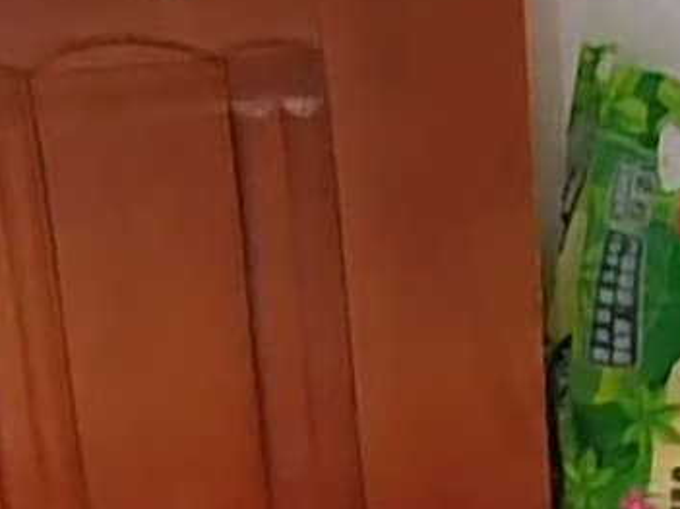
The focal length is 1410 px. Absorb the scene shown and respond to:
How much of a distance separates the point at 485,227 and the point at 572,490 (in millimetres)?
172

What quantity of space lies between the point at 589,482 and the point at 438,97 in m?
0.252

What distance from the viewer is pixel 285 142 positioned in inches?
33.84

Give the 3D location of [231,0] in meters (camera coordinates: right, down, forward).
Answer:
(-0.066, -0.153, 0.860)

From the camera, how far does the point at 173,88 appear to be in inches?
33.17

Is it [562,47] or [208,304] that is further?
[208,304]

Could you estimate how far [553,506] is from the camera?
35.14 inches

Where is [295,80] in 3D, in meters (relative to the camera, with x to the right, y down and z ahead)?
(-0.027, -0.104, 0.846)

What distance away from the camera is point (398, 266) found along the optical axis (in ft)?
2.899

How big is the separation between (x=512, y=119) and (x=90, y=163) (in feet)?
0.857

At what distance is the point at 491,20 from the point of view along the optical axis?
2.710 ft

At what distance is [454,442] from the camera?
0.915m

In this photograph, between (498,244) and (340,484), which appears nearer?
(498,244)

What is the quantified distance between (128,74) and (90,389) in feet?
0.773

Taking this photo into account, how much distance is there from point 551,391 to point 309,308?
0.561ft

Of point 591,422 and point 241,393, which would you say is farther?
point 241,393

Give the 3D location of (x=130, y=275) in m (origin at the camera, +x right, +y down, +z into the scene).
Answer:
(-0.137, 0.014, 0.922)

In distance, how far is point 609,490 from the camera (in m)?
0.862

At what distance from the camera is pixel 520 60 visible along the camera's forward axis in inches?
33.23

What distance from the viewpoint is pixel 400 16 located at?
2.699 feet

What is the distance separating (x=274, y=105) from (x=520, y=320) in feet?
0.686
